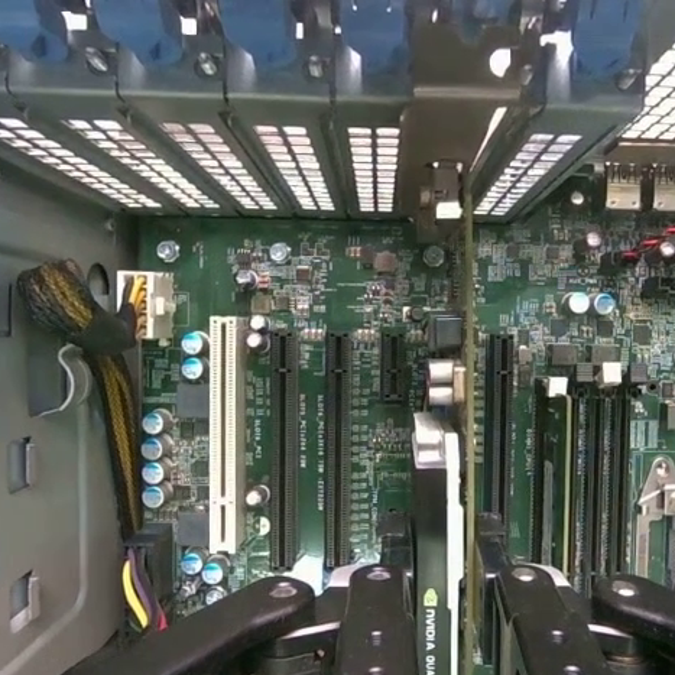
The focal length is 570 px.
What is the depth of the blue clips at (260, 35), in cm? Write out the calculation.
True size: about 1.2 cm
Edge pixels: (226, 35), (295, 35)
Size in the image = 295 - 226 = 69 px
Distance from the camera = focal length * true size / size in the image = 570 * 1.2 / 69 = 9.9 cm
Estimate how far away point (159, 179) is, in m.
0.17
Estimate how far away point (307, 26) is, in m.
0.10
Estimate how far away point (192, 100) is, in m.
0.11
